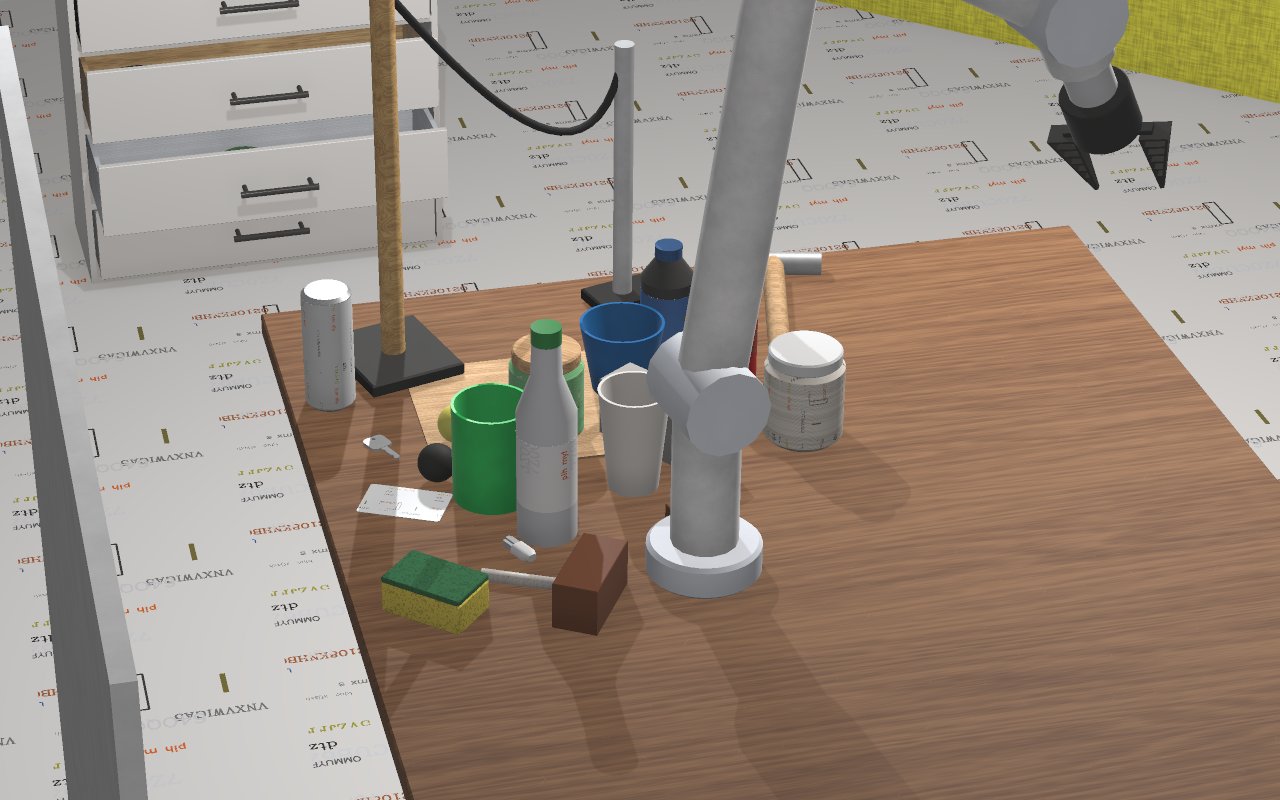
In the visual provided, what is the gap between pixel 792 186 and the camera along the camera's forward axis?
552.7 cm

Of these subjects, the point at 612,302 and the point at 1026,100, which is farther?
the point at 1026,100

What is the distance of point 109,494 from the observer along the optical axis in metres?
4.610

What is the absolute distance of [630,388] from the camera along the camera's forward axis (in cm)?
312.4

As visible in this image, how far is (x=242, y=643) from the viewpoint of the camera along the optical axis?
168.50 inches

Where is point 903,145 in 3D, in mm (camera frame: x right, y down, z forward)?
(483, -467, 5679)

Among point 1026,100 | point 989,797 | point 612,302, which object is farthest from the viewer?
point 1026,100

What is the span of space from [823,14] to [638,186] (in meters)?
0.866

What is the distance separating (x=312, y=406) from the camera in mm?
3261

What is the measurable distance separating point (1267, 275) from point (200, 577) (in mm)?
1942

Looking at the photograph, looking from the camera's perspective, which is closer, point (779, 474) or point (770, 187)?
point (770, 187)

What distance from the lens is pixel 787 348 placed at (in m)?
3.178

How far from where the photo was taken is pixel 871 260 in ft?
11.716

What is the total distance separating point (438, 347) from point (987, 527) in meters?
0.650

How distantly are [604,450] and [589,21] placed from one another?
123.77 inches

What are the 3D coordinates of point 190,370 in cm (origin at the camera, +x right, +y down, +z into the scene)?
(-71.6, -4.7, 493.4)

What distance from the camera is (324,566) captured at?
444.9cm
